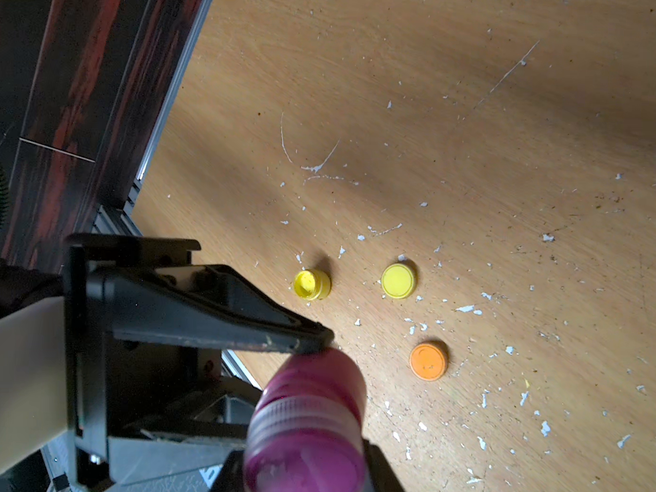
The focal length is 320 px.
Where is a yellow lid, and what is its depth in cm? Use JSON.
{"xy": [397, 280], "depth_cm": 31.5}
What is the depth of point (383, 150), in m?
0.334
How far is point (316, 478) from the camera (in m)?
0.077
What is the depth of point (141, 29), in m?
0.539
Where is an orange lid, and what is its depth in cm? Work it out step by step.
Pixel: (429, 358)
Edge pixels: (415, 374), (441, 348)
Size in pixels = √((441 - 415)² + (374 - 348)²) = 37 px
Physical size ≈ 3.3 cm
Depth = focal length × physical size / size in pixels = 320 × 3.3 / 37 = 28.5 cm
